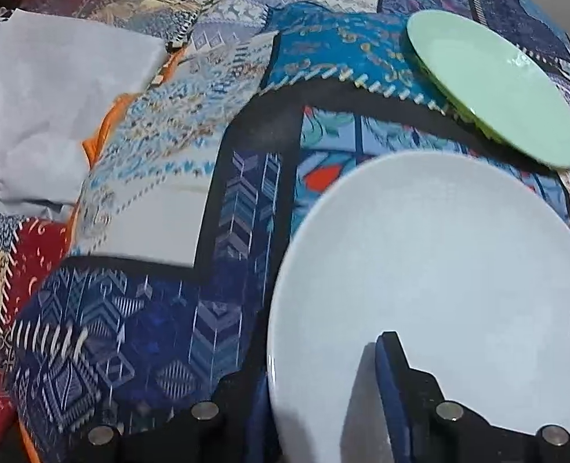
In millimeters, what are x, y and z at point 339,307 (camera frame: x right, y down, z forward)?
(19, 26, 121)

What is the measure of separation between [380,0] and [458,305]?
0.465 metres

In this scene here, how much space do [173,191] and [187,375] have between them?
80 mm

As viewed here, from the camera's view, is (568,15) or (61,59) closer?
(61,59)

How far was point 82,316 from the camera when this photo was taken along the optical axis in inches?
5.03

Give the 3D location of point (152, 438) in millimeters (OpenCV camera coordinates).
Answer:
(-33, 48, 70)

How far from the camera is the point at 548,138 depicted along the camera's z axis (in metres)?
0.221

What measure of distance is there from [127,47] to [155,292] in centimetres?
37.5

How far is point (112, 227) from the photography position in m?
0.147

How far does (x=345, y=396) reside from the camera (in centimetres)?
10.6

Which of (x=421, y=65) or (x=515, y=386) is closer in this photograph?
(x=515, y=386)

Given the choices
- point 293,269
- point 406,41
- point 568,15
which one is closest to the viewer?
point 293,269

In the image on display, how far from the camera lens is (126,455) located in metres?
0.065

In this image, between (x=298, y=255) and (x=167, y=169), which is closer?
(x=298, y=255)

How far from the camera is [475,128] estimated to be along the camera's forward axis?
205mm

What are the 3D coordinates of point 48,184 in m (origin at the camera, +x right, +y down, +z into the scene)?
(-0.254, -0.053, 0.318)

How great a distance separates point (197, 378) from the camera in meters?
0.115

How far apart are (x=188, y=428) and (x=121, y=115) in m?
0.253

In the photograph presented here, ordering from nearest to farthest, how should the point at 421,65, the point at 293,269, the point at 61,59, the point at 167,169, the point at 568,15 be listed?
the point at 293,269 → the point at 167,169 → the point at 421,65 → the point at 61,59 → the point at 568,15

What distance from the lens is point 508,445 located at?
60 millimetres

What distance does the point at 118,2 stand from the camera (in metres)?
0.467

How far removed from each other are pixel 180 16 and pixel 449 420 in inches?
22.79

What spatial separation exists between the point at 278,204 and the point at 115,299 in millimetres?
79
